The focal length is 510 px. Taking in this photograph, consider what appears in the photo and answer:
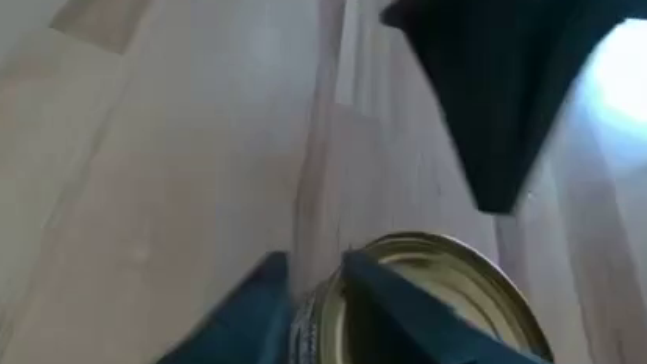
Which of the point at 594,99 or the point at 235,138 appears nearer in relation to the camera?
the point at 235,138

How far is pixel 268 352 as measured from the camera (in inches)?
2.48

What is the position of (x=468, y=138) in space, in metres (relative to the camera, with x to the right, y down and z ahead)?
(0.047, -0.014, 0.172)

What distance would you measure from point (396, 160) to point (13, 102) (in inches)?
6.28

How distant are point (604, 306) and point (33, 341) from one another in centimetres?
24.1

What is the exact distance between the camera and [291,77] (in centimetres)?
23.7

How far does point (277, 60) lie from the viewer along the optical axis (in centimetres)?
23.9

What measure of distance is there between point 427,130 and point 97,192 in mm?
161

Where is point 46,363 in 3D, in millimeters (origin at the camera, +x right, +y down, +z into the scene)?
(-78, 51, 135)

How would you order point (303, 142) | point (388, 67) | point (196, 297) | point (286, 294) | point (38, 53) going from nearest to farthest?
point (286, 294), point (196, 297), point (38, 53), point (303, 142), point (388, 67)

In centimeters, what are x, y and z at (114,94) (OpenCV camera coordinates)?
(-8.1, -3.4, 19.0)

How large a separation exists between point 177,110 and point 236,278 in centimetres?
7.3

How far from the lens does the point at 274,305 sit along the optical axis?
7.7 cm

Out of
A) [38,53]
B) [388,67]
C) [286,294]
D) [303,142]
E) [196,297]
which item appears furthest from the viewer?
[388,67]

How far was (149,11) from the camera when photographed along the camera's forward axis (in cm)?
22.0

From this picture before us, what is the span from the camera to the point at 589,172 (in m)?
0.30

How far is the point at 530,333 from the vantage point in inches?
7.21

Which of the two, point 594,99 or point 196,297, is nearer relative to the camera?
point 196,297

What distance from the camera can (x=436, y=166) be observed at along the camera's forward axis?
24.9 cm

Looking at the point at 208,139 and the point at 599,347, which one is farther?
the point at 599,347

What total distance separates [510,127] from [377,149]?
0.264 ft

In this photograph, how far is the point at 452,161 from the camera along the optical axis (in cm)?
25.5

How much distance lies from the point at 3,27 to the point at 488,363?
203 mm
